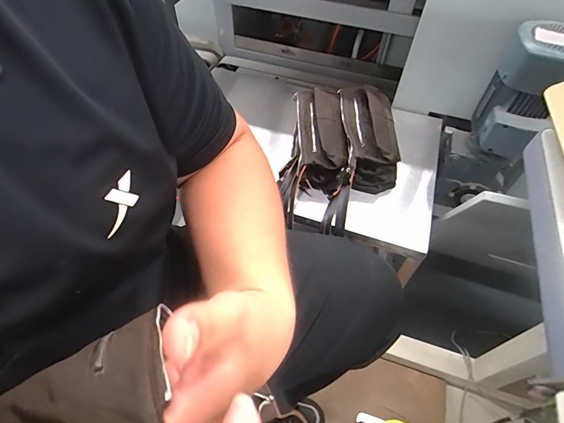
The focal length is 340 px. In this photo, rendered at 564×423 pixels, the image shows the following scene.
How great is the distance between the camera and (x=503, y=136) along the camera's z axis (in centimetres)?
69.9

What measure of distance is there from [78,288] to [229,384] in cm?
11.7

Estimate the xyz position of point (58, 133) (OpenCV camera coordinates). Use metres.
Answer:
(-0.122, -0.042, 0.186)

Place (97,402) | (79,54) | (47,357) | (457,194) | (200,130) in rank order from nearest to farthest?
(97,402) → (79,54) → (47,357) → (200,130) → (457,194)

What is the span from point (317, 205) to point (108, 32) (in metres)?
0.591

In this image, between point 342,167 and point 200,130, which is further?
point 342,167

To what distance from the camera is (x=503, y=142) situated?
70.9 cm

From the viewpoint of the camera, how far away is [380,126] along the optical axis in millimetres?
774

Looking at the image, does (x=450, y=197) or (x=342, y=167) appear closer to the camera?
(x=342, y=167)

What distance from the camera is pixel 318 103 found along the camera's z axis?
2.614ft

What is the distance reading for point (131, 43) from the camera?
0.215 meters

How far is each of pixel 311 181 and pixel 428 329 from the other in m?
0.545

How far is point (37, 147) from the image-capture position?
0.179m

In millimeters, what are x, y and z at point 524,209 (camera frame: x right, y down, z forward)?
(415, -4, 584)

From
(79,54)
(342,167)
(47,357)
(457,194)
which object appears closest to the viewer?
(79,54)

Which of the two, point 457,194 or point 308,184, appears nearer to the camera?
point 308,184

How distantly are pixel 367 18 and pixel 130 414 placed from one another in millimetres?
967

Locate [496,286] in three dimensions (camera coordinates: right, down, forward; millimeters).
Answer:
(702, 247, 1116)

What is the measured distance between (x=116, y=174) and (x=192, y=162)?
98 mm

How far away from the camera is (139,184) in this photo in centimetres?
24.0

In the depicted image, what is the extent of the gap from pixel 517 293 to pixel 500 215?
1.987ft

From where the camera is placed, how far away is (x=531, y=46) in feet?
2.096

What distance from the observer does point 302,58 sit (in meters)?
1.487
